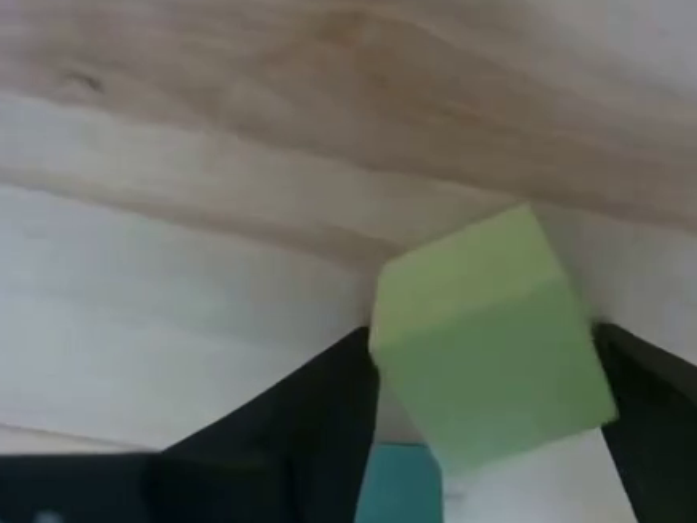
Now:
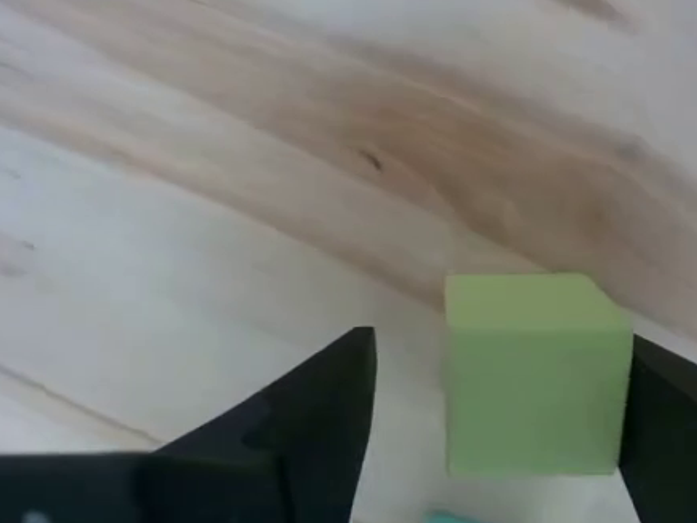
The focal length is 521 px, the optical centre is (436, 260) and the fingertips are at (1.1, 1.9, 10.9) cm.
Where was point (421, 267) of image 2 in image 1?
[194, 191]
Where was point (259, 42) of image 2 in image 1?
out of view
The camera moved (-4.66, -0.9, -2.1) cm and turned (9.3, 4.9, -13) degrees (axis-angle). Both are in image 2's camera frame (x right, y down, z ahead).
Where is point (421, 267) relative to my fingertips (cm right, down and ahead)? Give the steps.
Match in image 1: (194, 191)
Lens distortion: small
With the camera's turn undone = (194, 191) rotated by (-9.3, -4.9, 13) degrees = (156, 215)
Disparity in x = 156 - 421 = -265 px
Pixels from centre = 156 - 436 = -280 px
Depth = (focal length · move right - pixels from centre · move ahead) / disparity = (521 · (-4.66) - (-280) · (-2.1)) / (-265) = (-2427.86 - 588) / (-265) = -3015.86 / (-265) = 11.4 cm
Right of the camera = (x - centre x) · depth / focal length = (421 - 436) · 11.4 / 521 = -0.3 cm
Down from the camera = (y - centre y) · depth / focal length = (267 - 260) · 11.4 / 521 = 0.2 cm
Offset = (right, down, depth) - fingertips = (-0.3, 0.2, 11.4) - (1.1, 1.9, 10.9) = (-1.4, -1.7, 0.5) cm
Between the fingers? maybe
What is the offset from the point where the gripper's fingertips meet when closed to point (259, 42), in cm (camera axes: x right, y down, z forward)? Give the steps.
Match in image 1: out of view, so can't triangulate
Depth ≈ 10.1 cm
Right of the camera = (x - centre x) · depth / focal length = (259 - 436) · 10.1 / 521 = -3.4 cm
Down from the camera = (y - centre y) · depth / focal length = (42 - 260) · 10.1 / 521 = -4.2 cm
Offset = (right, down, depth) - fingertips = (-3.4, -4.2, 10.1) - (1.1, 1.9, 10.9) = (-4.5, -6.1, -0.8) cm
Between the fingers? no
